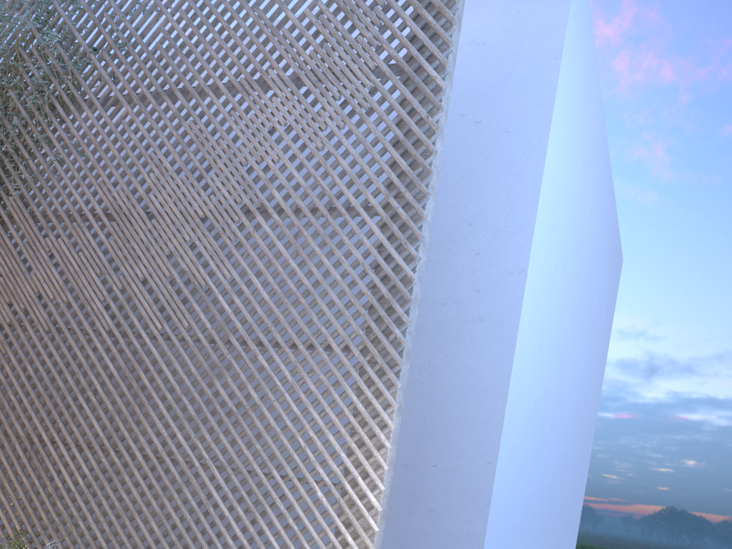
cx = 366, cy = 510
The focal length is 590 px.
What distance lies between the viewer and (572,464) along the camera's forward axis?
22.5 feet

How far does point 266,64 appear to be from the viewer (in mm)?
4873

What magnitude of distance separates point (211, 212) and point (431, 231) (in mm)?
1522

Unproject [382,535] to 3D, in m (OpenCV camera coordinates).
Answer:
(0.09, 0.14, 3.35)

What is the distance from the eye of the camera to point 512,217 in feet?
12.8

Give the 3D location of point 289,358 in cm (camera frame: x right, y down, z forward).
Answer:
(-45, -89, 342)

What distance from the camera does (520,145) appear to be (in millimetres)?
3906

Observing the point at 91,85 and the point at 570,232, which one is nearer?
the point at 91,85

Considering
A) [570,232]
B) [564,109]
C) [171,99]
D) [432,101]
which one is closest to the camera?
[432,101]

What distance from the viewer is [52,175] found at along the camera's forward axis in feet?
13.2

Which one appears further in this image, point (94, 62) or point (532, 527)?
point (532, 527)

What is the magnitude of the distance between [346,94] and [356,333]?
1322 millimetres

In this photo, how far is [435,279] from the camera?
4138 mm

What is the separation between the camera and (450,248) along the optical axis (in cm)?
410

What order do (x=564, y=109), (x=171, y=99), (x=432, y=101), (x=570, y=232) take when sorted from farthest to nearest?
(x=570, y=232) > (x=564, y=109) > (x=171, y=99) > (x=432, y=101)

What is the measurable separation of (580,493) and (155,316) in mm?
6026

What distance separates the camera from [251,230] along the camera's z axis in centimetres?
345

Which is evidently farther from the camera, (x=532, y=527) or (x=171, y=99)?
(x=532, y=527)

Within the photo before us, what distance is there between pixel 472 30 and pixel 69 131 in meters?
2.88

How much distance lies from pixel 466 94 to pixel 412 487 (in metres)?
2.75

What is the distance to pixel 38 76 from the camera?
4.01 meters

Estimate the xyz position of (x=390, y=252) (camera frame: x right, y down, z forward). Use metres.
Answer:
(0.13, -1.39, 3.16)

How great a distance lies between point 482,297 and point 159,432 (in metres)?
2.32
